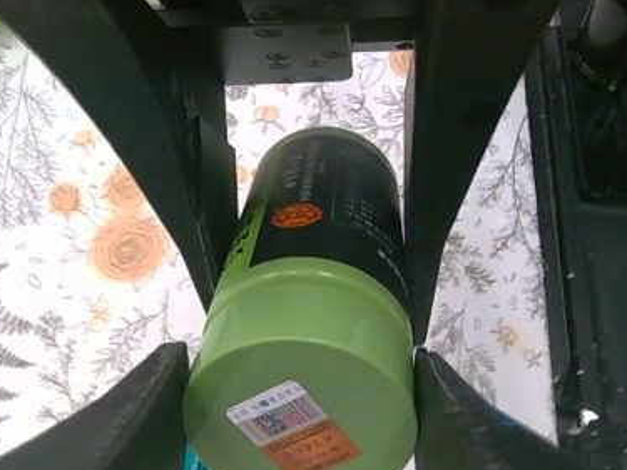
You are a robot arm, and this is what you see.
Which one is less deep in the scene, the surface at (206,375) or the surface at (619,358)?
Should be the surface at (206,375).
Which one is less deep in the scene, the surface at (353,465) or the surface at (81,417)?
Should be the surface at (81,417).
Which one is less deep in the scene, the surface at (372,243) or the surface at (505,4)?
Should be the surface at (505,4).
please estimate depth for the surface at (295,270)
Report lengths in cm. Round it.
The surface at (295,270) sits about 14 centimetres away.
